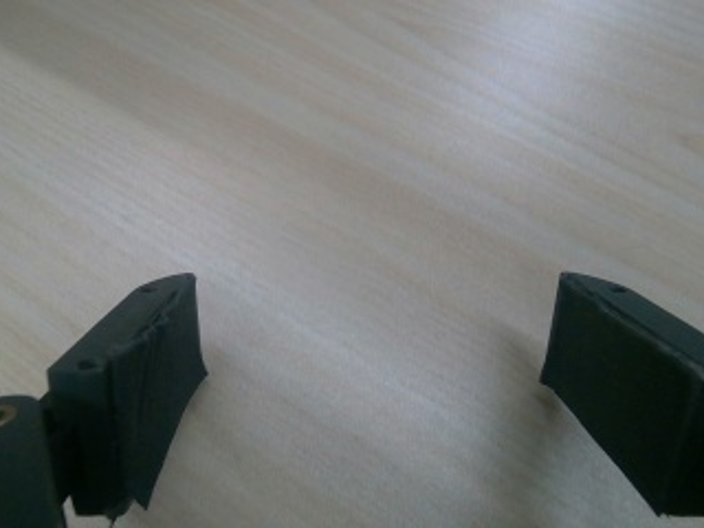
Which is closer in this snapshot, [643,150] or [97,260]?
[97,260]

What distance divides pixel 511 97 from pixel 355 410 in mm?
107

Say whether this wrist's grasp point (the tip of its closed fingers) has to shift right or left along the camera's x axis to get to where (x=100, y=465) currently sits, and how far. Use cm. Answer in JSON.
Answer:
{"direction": "left", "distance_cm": 3.7}

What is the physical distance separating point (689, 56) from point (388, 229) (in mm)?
127

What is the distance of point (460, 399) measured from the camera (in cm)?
10.6

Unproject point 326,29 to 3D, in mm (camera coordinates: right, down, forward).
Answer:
(-9, -78, 159)

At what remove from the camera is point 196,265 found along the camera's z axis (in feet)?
0.380

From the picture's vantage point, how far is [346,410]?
0.337 feet

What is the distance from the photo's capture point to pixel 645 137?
0.146 metres

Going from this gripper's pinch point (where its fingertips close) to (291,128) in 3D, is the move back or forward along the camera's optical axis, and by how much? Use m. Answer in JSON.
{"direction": "forward", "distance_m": 0.025}

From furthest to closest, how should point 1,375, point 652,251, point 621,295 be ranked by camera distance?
point 652,251 → point 1,375 → point 621,295

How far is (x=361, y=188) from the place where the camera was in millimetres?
130

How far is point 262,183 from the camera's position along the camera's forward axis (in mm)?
128

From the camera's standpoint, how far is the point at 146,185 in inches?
4.94

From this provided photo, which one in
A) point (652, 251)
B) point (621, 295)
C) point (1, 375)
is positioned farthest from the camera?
point (652, 251)

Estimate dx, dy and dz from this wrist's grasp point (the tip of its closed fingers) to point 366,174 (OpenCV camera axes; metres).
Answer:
(0.000, -0.031, 0.019)

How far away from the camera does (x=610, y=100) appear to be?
0.500 feet

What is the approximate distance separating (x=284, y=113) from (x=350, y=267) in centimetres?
5.4

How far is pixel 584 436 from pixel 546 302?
0.104ft

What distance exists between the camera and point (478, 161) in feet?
0.449

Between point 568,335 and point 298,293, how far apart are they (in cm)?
5.9

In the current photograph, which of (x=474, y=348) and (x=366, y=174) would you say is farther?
(x=366, y=174)

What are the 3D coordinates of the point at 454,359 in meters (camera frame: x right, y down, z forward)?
(0.023, 0.022, 0.110)

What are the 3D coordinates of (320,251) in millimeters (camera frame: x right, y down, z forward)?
(-8, -3, 120)

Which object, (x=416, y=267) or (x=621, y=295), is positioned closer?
(x=621, y=295)

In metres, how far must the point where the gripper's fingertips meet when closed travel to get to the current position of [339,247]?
0.015
